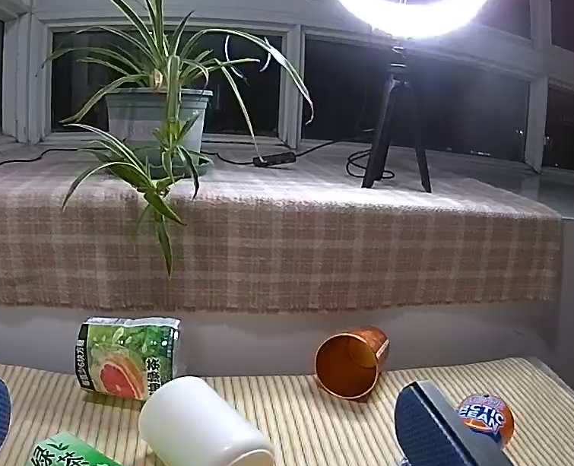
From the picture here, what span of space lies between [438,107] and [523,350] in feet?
3.05

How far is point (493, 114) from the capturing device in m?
1.45

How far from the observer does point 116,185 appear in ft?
1.63

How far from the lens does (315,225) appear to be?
1.723 feet

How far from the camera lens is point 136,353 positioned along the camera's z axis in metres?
0.40

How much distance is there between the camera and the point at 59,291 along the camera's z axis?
0.48 meters

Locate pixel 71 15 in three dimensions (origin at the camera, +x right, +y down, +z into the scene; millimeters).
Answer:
(-536, -580, 1034)

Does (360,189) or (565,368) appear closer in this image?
(360,189)

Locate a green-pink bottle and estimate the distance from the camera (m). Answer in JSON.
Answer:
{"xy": [126, 359], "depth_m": 0.400}

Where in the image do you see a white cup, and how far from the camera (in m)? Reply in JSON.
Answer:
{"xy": [206, 444], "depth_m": 0.301}

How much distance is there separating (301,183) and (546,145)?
1.30 meters

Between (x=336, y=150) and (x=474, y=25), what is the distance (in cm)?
66.4

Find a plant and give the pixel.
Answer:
[157,109]

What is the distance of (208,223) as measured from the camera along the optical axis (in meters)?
0.50

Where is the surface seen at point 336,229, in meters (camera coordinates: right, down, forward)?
(0.056, -0.004, 0.532)

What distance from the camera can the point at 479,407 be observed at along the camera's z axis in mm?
377

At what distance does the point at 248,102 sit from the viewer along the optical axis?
4.165 ft

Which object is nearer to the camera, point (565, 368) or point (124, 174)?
point (124, 174)

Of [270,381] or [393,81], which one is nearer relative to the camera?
[270,381]

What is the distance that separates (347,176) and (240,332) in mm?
299
